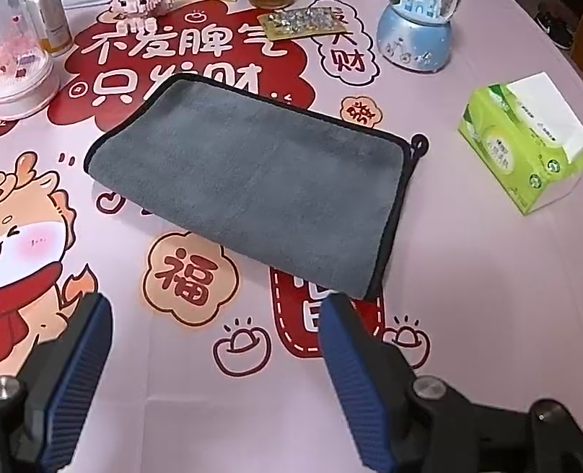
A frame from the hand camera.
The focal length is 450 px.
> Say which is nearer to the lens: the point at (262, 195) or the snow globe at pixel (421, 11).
Going with the point at (262, 195).
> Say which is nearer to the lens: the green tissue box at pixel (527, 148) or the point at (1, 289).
Going with the point at (1, 289).
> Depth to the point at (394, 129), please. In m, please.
Around 0.481 m.
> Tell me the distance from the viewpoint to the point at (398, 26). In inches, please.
Looks like 19.5 in.
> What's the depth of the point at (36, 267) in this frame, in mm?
It's roughly 356 mm from the lens.
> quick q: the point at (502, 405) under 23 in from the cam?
Yep.
